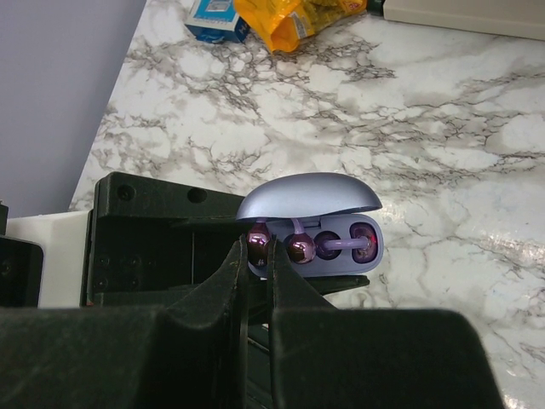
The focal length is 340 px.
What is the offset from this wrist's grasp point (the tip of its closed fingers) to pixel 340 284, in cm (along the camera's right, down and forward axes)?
(3.6, 1.5, 0.2)

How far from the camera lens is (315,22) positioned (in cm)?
46.3

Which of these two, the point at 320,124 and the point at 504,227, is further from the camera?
the point at 320,124

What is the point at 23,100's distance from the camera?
23.35 inches

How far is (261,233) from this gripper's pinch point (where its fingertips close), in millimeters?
8

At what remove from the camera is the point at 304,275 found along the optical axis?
5.90 inches

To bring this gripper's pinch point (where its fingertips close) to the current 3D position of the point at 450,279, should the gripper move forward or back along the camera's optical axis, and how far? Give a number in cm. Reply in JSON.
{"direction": "forward", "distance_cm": 22.5}

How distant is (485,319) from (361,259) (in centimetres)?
29.6

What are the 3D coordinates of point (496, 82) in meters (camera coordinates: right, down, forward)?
(0.259, -0.145, 0.386)

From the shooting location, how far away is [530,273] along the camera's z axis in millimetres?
343

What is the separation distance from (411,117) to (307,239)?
0.343 m

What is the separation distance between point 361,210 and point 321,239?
0.024 metres

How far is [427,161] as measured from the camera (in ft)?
1.328

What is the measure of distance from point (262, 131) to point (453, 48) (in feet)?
0.899

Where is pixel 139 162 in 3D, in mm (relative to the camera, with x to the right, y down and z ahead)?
(-252, -82, 619)

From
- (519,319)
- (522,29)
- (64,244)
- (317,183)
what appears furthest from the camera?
(522,29)

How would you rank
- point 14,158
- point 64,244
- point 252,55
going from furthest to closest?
1. point 14,158
2. point 252,55
3. point 64,244

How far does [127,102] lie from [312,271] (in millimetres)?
643

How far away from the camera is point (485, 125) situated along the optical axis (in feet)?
1.258

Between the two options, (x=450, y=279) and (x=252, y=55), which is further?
(x=252, y=55)

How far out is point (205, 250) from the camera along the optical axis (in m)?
0.187

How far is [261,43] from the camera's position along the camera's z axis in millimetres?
543

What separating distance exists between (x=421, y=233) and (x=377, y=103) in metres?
0.180

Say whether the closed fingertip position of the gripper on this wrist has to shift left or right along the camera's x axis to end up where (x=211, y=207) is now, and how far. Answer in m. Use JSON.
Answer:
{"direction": "left", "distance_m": 0.025}

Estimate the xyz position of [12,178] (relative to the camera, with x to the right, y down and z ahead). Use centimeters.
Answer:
(-48.9, -5.2, 61.6)

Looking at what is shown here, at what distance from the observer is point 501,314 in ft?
1.141
